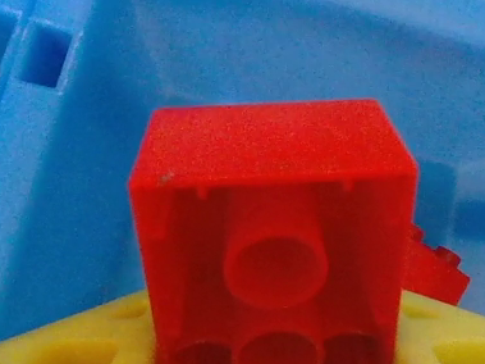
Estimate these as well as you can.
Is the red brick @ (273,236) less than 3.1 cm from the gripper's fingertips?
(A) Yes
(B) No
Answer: B
